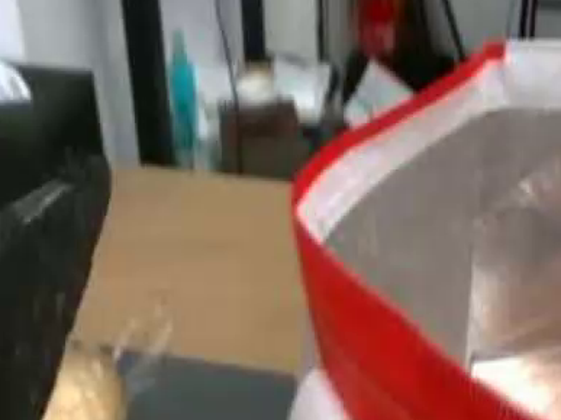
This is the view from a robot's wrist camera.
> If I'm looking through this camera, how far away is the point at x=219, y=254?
Around 76.0 centimeters
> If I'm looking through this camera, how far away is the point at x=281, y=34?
Around 196.9 centimeters
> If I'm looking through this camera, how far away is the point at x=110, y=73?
Around 110.0 centimeters
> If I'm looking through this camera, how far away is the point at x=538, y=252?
Around 42.0 centimeters
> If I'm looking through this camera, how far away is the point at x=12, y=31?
Around 87.5 centimeters
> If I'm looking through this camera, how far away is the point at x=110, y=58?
Around 109.6 centimeters
